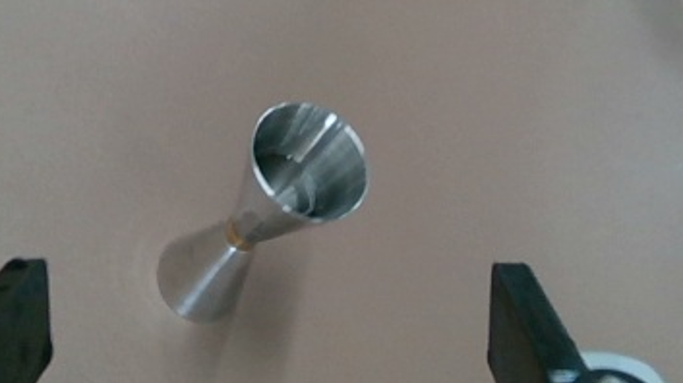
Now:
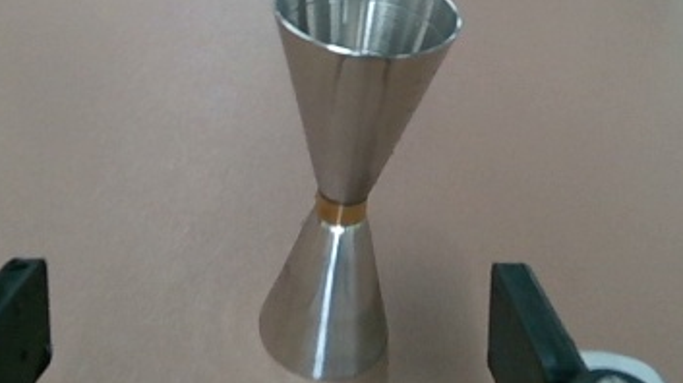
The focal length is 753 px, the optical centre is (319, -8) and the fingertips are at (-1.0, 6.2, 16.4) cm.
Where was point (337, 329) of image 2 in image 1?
[207, 295]
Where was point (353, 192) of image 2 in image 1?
[252, 235]
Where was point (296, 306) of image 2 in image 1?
[187, 273]
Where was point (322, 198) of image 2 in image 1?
[232, 227]
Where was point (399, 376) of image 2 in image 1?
[237, 329]
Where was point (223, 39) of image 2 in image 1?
out of view
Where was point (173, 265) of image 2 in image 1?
[110, 200]
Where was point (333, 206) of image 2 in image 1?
[237, 237]
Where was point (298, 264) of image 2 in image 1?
[200, 248]
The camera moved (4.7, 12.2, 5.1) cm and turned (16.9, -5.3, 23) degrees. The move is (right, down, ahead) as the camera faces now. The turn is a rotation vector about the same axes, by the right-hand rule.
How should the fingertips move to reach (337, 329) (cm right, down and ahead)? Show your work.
Match in image 1: (207, 295)
Lens distortion: small
Corrected for the turn = (207, 295) rotated by (-16.9, 5.3, -23) degrees = (463, 601)
Parallax in y = 601 - 329 = 272 px
Pixels from centre = 601 - (-8) = 609 px
Depth = (focal length × move down - pixels from centre × move ahead) / parallax = (753 × 12.2 - 609 × 5.1) / 272 = (9186.6 - 3105.9) / 272 = 6080.7 / 272 = 22.4 cm
Right of the camera = (x - centre x) × depth / focal length = (337 - 319) × 22.4 / 753 = 0.5 cm
Down from the camera = (y - centre y) × depth / focal length = (329 - (-8)) × 22.4 / 753 = 10.0 cm
From the fingertips = (right, down, depth) - fingertips = (0.5, 10.0, 22.4) - (-1.0, 6.2, 16.4) = (1.5, 3.8, 6.0) cm
Between the fingers? no
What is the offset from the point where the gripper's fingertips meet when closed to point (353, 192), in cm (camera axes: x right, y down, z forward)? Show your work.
Match in image 1: (252, 235)
Lens distortion: small
Corrected for the turn = (252, 235) rotated by (-16.9, 5.3, -23) degrees = (481, 503)
Parallax in y = 503 - 192 = 311 px
Pixels from centre = 503 - (-8) = 511 px
Depth = (focal length × move down - pixels from centre × move ahead) / parallax = (753 × 12.2 - 511 × 5.1) / 311 = (9186.6 - 2606.1) / 311 = 6580.5 / 311 = 21.2 cm
Right of the camera = (x - centre x) × depth / focal length = (353 - 319) × 21.2 / 753 = 1.0 cm
Down from the camera = (y - centre y) × depth / focal length = (192 - (-8)) × 21.2 / 753 = 5.6 cm
From the fingertips = (right, down, depth) - fingertips = (1.0, 5.6, 21.2) - (-1.0, 6.2, 16.4) = (2.0, -0.6, 4.8) cm
Between the fingers? no
